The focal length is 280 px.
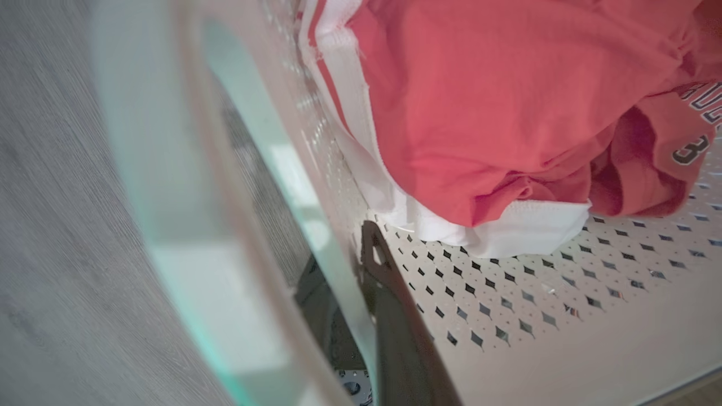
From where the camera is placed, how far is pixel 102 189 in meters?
0.368

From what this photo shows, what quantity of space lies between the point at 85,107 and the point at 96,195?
4.72 inches

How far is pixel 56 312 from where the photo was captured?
0.421 metres

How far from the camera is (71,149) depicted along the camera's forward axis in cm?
34.5

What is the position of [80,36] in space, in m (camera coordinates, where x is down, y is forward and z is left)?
(-0.188, 0.305, 0.331)

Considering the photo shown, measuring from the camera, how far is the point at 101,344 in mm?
450

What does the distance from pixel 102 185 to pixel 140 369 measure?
0.351 metres

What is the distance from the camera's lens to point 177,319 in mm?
453

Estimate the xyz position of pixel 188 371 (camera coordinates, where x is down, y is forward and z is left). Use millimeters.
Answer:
(326, 494, 315)

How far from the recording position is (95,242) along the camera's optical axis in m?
0.391

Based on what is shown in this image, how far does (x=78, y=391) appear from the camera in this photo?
0.480 meters

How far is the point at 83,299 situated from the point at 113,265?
92 millimetres

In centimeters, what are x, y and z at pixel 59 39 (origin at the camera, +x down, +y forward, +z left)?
(-18.6, 30.4, 35.7)

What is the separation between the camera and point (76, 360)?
17.98 inches

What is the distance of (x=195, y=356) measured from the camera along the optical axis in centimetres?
47.5
